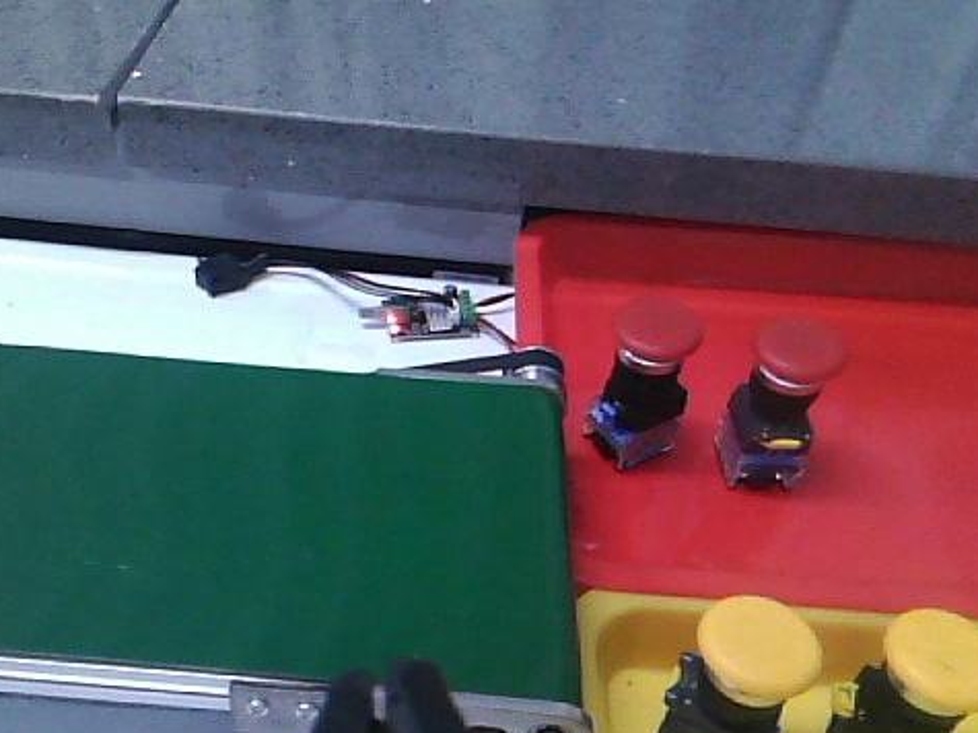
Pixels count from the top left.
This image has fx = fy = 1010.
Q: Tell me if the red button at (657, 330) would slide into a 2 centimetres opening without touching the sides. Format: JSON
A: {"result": false}
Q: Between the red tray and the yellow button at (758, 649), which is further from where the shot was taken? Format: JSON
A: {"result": "red tray"}
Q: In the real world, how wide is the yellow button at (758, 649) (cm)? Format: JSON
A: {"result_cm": 3.5}
